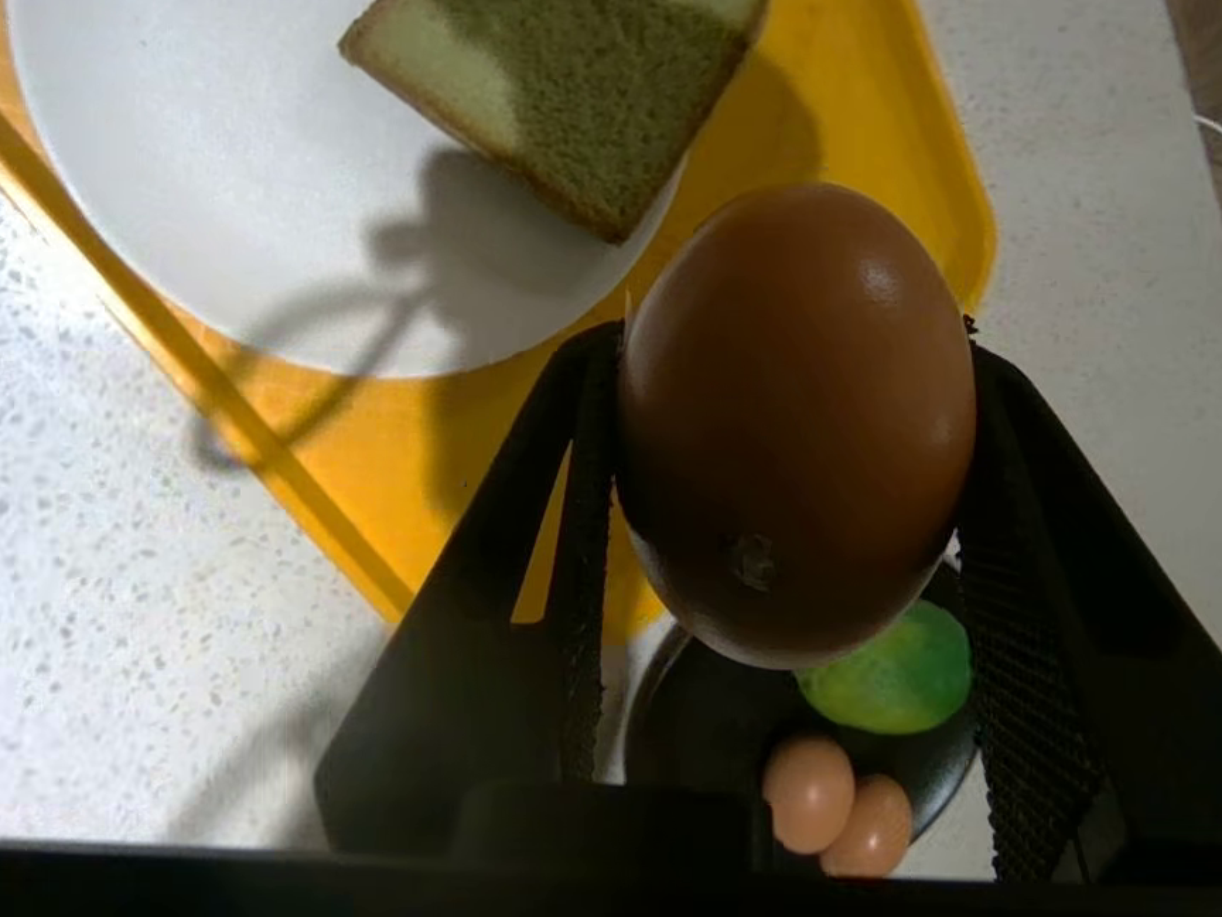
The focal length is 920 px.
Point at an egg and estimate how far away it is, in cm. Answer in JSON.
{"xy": [809, 784], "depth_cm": 41.4}
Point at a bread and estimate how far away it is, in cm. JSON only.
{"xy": [557, 34], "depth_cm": 28.7}
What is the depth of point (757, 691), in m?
0.430
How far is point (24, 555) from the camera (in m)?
0.301
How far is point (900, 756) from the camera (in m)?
0.467
